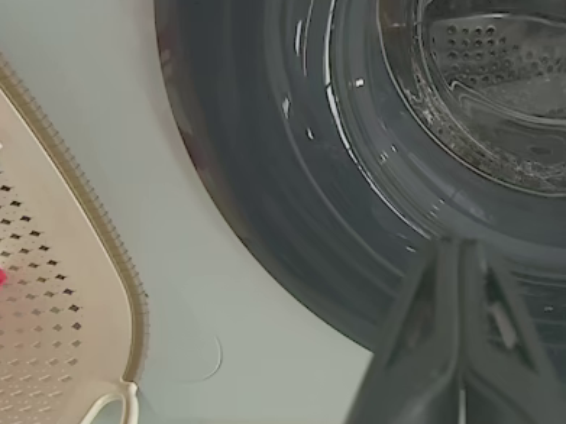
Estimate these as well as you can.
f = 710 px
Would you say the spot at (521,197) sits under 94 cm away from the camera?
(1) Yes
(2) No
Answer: (1) Yes
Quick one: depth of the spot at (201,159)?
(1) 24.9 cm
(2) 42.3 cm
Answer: (2) 42.3 cm
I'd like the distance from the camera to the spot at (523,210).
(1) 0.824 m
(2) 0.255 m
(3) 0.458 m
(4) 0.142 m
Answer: (3) 0.458 m
